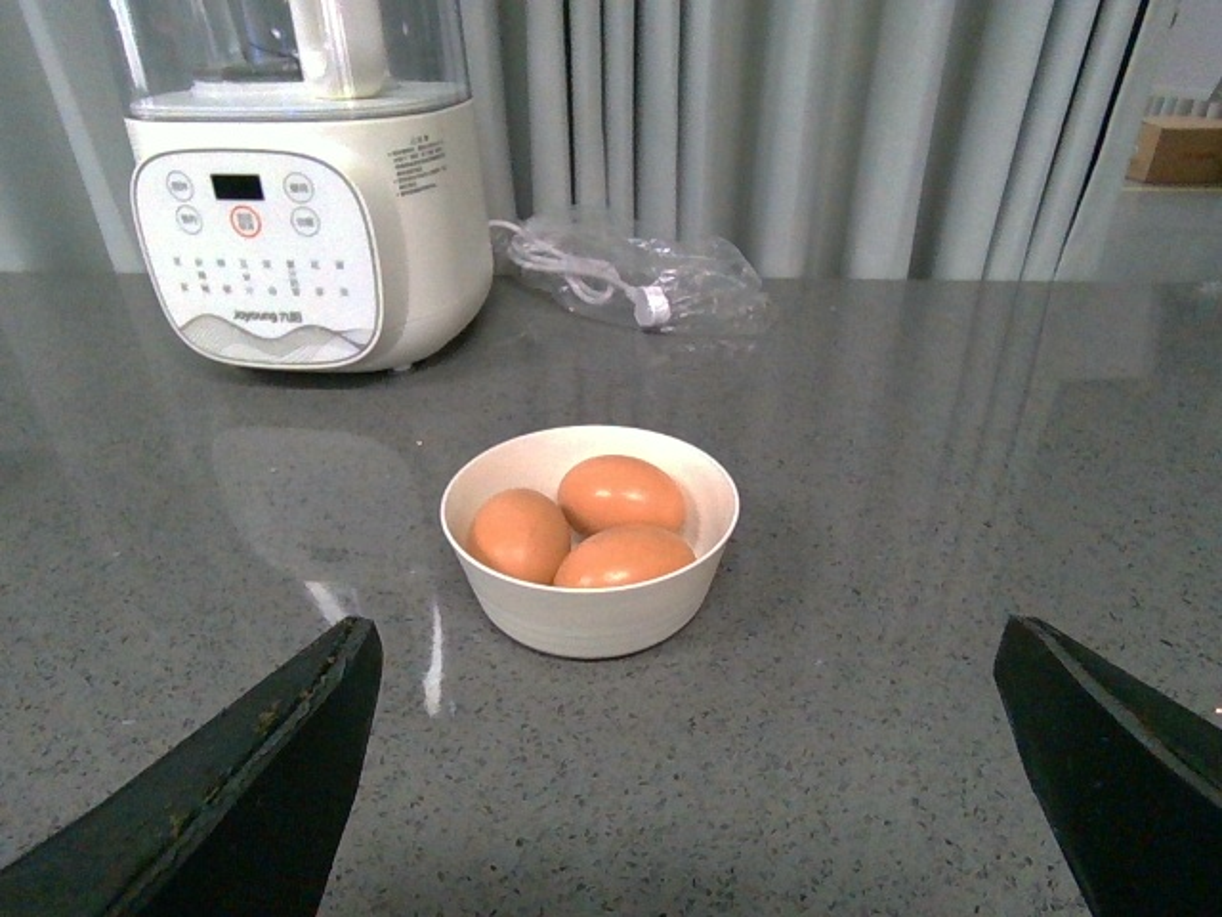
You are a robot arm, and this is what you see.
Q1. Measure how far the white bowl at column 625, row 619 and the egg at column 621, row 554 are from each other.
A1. 23 mm

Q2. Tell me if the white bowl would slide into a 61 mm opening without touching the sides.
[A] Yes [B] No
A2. B

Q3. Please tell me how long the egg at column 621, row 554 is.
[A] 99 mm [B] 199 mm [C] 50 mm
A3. C

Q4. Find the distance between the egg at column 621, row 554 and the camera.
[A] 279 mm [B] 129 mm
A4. A

